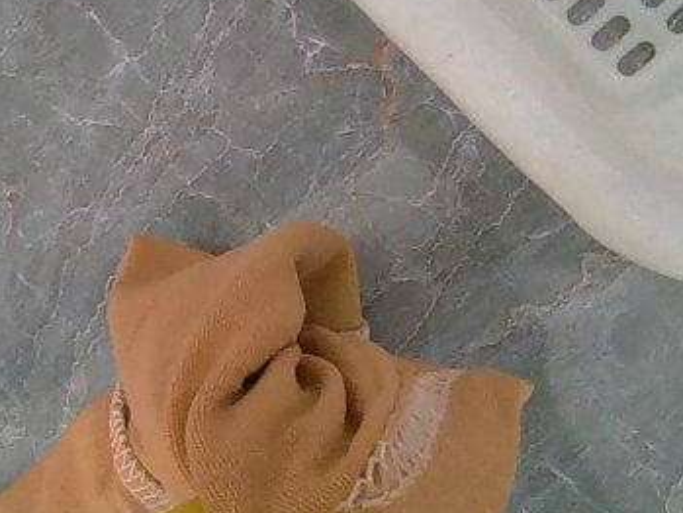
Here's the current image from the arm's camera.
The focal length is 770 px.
**The spot at [682, 24] is further than the spot at [601, 235] by how much?**
9.5 cm

**Let me know the depth of the spot at [71, 198].**
23.9 cm

**Guess how far the spot at [388, 44] is from the lens.**
22.4 cm

**Can you estimate how far the spot at [388, 44] is from the spot at [96, 327]?**
12.5 cm

**How far from the camera would you say the spot at [435, 134] is?**
22.2 cm

**distance camera the spot at [96, 327]**
23.8 cm

**Kindly provide the distance between the spot at [435, 134] and the spot at [255, 163].**
5.4 cm

